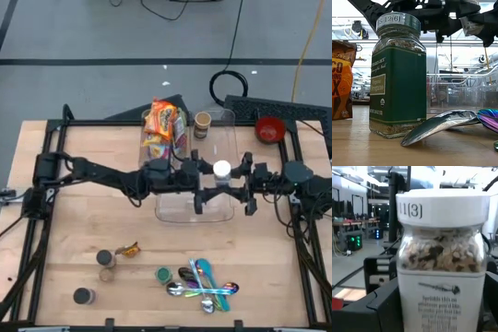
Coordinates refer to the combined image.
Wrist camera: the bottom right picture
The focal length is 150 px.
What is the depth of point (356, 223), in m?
4.350
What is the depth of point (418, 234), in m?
0.070
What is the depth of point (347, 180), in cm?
476.3
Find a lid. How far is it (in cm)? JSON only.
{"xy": [443, 209], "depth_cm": 6.1}
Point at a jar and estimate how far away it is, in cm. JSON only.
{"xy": [441, 258], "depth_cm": 6.8}
